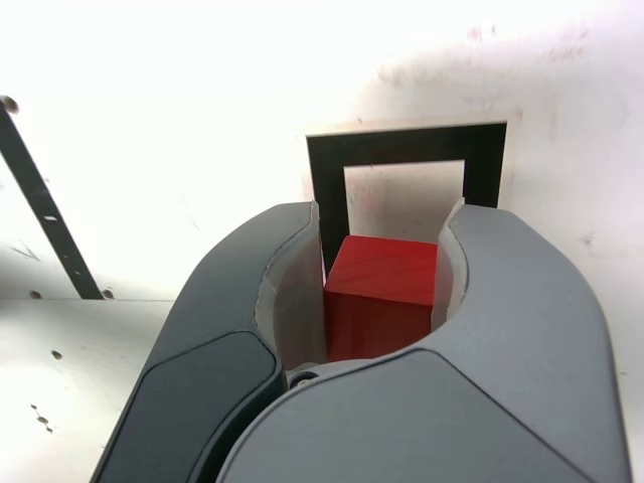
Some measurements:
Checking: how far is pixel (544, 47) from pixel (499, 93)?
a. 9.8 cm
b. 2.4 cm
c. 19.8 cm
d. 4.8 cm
b

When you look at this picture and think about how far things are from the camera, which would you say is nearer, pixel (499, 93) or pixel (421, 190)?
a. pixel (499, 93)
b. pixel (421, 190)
a

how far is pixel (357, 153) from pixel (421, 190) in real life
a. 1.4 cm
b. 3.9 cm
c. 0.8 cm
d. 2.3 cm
b

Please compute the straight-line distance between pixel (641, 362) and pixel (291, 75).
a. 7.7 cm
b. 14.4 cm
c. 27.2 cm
c

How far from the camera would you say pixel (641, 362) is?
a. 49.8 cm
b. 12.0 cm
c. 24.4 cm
c

